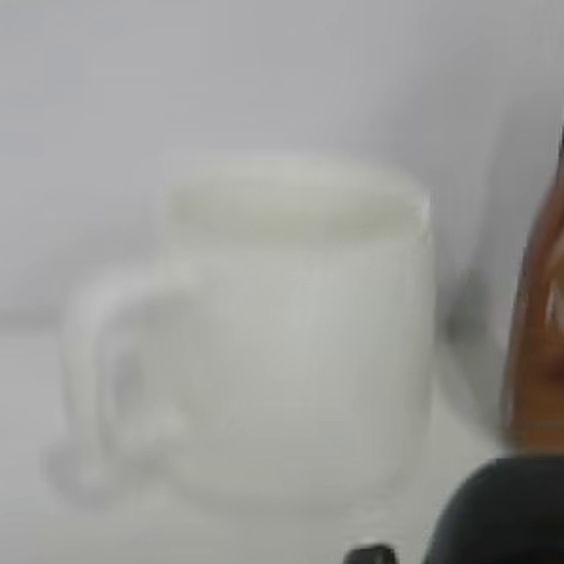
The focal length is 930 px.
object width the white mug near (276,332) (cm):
10.5
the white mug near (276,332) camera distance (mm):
241
